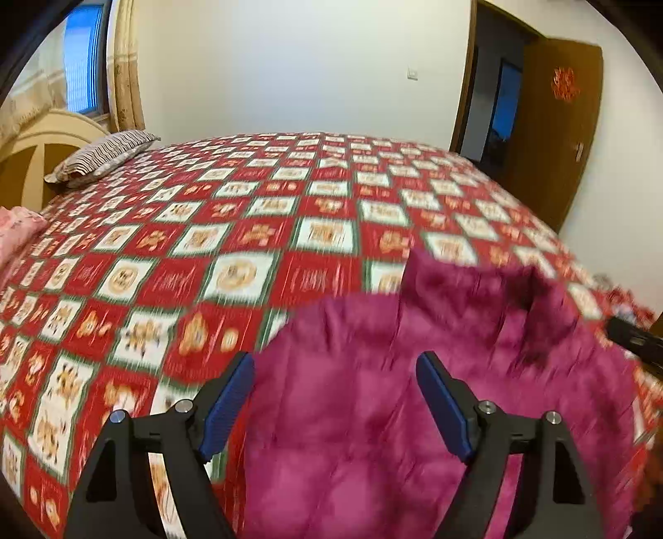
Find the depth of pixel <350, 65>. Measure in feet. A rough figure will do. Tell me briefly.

Estimated at 5 ft.

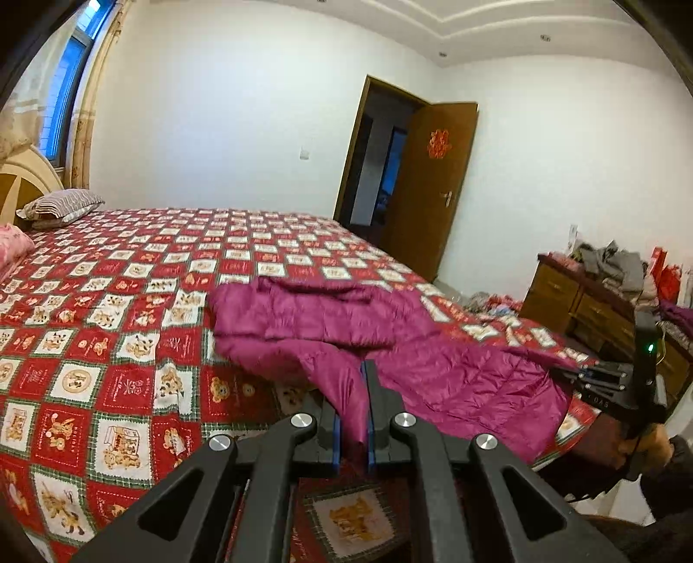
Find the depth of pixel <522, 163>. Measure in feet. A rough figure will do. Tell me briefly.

Estimated at 6 ft.

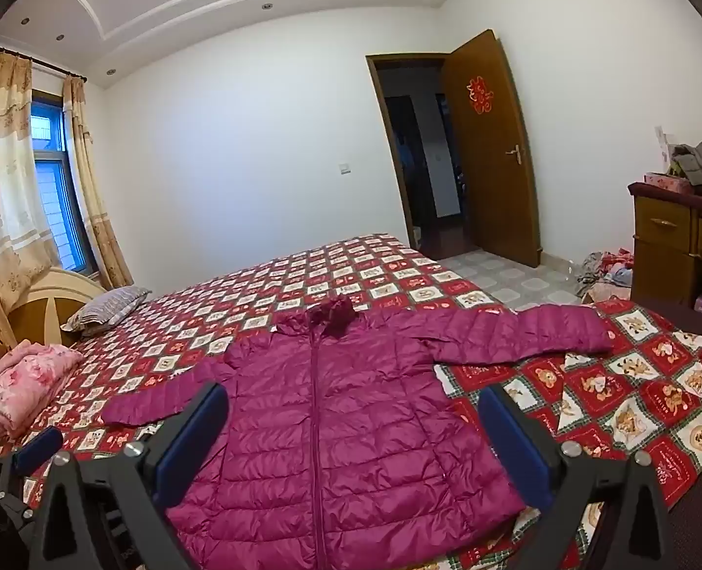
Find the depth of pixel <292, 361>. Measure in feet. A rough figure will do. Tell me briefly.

Estimated at 2 ft.

